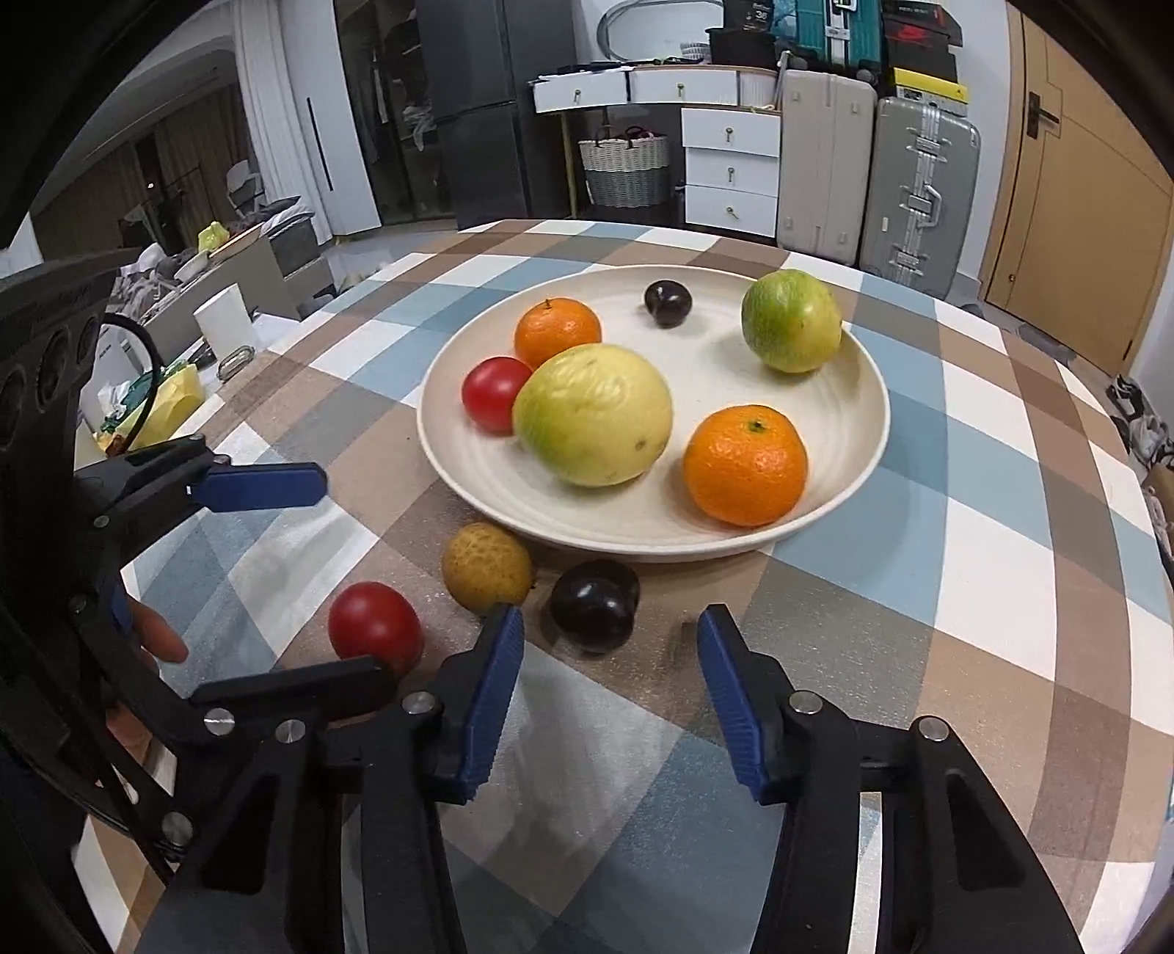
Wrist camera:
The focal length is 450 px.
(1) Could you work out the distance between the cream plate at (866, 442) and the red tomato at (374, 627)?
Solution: 17.5cm.
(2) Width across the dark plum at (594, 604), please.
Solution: 2.4cm.
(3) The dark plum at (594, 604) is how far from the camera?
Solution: 11.5cm.
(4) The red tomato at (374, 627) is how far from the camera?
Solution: 10.9cm.
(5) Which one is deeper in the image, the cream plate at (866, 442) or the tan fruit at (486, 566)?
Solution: The cream plate.
